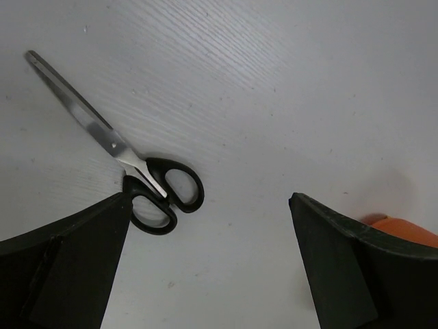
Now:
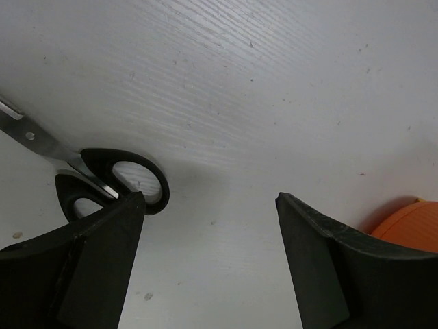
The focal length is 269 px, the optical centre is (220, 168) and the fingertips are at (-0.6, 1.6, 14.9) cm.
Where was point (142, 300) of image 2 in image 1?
[165, 287]
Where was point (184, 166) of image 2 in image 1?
[216, 176]
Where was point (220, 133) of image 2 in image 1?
[245, 153]
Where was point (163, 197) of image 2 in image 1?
[198, 199]
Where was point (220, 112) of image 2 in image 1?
[247, 137]
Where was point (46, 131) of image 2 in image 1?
[125, 142]
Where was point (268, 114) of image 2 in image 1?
[281, 141]
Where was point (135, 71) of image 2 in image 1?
[192, 103]
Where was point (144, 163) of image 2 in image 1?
[189, 172]
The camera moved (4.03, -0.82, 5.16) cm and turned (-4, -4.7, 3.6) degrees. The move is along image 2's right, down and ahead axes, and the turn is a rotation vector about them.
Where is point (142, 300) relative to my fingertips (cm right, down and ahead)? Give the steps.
In image 1: (165, 287)
Lens distortion: small
Corrected for the turn = (165, 287) rotated by (4, 4.7, -3.6) degrees = (196, 266)
Disparity in x = 196 - 142 = 54 px
Pixels from centre = 196 - 220 = -24 px
Depth = (focal length * move right - pixels from centre * move ahead) / disparity = (269 * 4.03 - (-24) * 5.16) / 54 = (1084.07 - (-123.84)) / 54 = 1207.91 / 54 = 22.4 cm
Right of the camera: about -6.7 cm
Down from the camera: about 11.1 cm
Offset = (right, down, depth) - fingertips = (-6.7, 11.1, 22.4) - (-0.6, 1.6, 14.9) = (-6.1, 9.5, 7.5) cm
Would the fingertips close on that exact spot? no
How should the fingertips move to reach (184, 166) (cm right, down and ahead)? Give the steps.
In image 1: (216, 176)
Lens distortion: small
Corrected for the turn = (216, 176) rotated by (4, 4.7, -3.6) degrees = (238, 157)
Disparity in x = 238 - 184 = 54 px
Pixels from centre = 238 - 220 = 18 px
Depth = (focal length * move right - pixels from centre * move ahead) / disparity = (269 * 4.03 - 18 * 5.16) / 54 = (1084.07 - 92.88) / 54 = 991.19 / 54 = 18.4 cm
Right of the camera = (x - centre x) * depth / focal length = (184 - 220) * 18.4 / 269 = -2.5 cm
Down from the camera = (y - centre y) * depth / focal length = (166 - 168) * 18.4 / 269 = -0.1 cm
Offset = (right, down, depth) - fingertips = (-2.5, -0.1, 18.4) - (-0.6, 1.6, 14.9) = (-1.9, -1.7, 3.5) cm
Would the fingertips close on that exact spot? no
